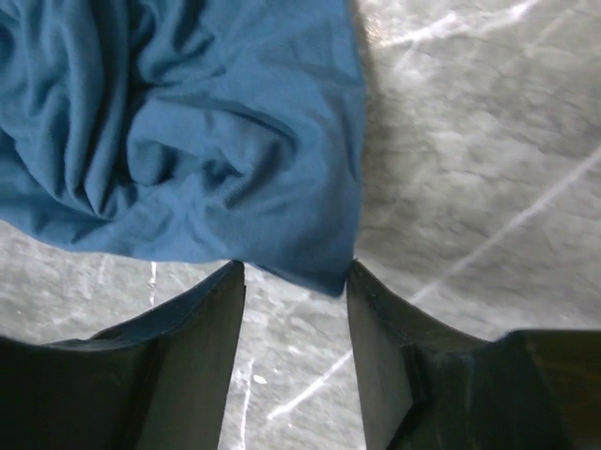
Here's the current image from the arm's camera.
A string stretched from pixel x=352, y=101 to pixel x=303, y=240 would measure two inches.
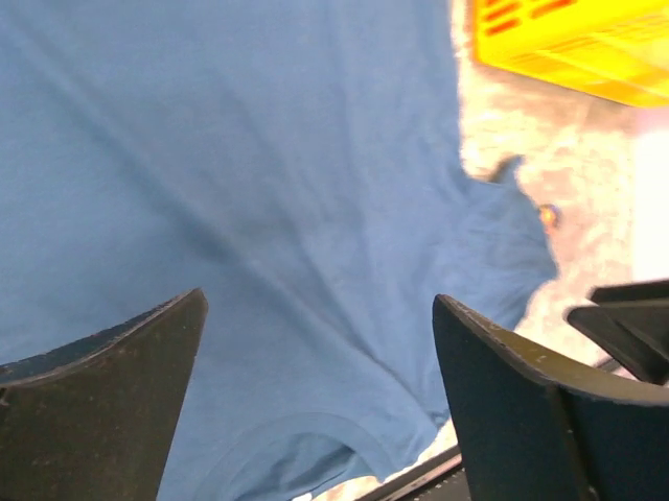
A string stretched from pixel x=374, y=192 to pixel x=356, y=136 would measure two inches.
